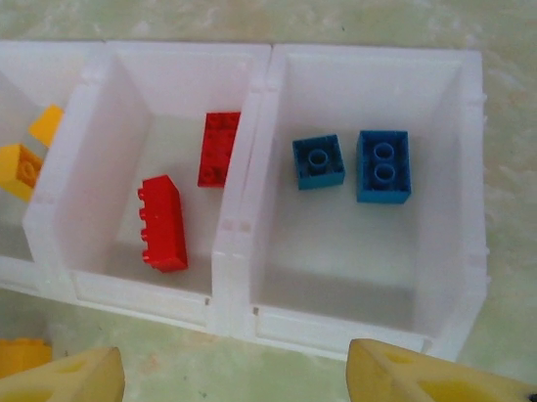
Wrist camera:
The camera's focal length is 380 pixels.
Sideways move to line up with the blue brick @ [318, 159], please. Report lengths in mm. Approximately 64 mm to the right.
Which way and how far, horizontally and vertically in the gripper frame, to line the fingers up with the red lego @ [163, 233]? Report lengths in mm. Go 45 mm to the left and 50 mm down.
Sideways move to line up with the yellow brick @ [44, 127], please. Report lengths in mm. Approximately 153 mm to the left.
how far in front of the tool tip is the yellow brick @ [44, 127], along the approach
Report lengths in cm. Estimated 24.4 cm.
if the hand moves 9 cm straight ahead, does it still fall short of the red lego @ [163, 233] yes
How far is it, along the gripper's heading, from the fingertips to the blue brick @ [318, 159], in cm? 19.8 cm along the approach axis.
